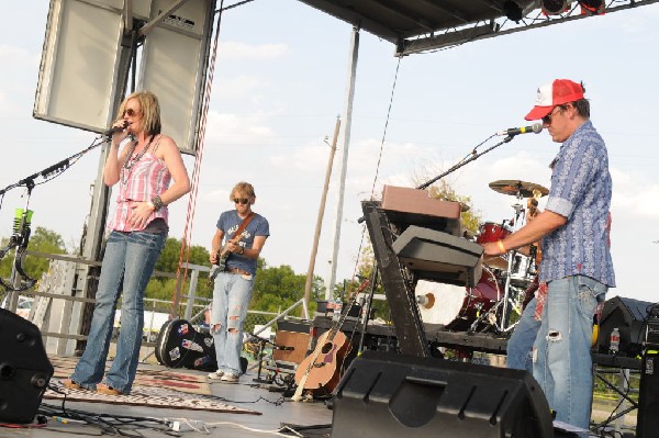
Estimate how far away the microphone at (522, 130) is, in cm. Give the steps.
Edge pixels: (496, 136), (543, 126)
Physical size across the view ≈ 19.6 cm
Size in the image = √((543 - 496)² + (136 - 126)²) = 48 px
Focal length ≈ 930 px
Distance from the camera = focal length · physical size / size in the image = 930 · 19.6 / 48 = 379.8 cm
